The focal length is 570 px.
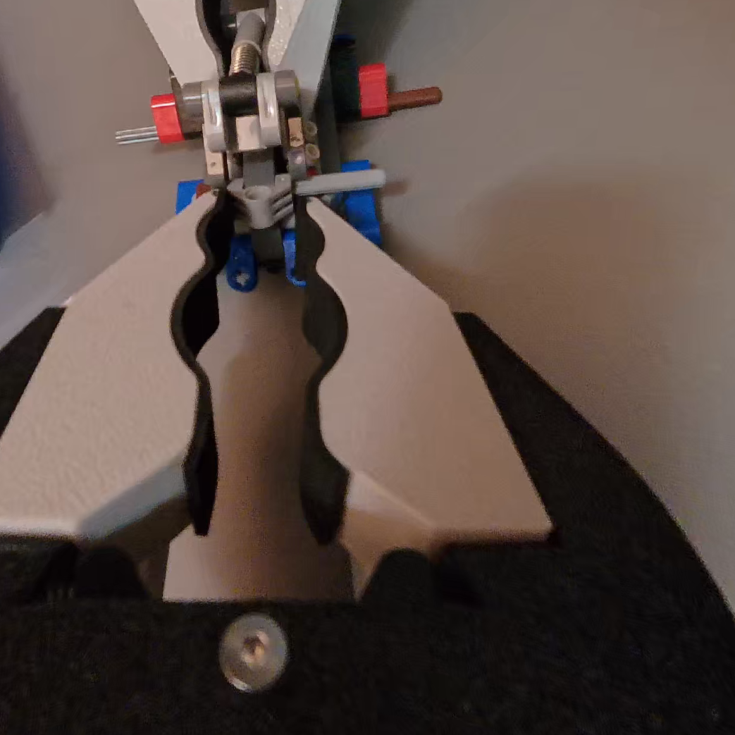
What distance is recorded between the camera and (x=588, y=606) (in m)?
0.068

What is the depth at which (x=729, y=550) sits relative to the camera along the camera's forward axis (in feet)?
0.450

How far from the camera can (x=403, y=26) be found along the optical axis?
176 millimetres

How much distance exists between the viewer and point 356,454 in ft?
0.250

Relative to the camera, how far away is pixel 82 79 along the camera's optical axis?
0.198 meters

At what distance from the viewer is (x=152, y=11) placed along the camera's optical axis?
120 mm

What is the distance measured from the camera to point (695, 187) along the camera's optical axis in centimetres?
15.1

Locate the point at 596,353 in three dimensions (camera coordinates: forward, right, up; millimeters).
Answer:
(148, 51, 6)

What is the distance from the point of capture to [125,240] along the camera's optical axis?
6.99 inches

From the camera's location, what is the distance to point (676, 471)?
141mm

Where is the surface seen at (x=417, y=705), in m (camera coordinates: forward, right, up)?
(0.055, 0.003, -0.027)
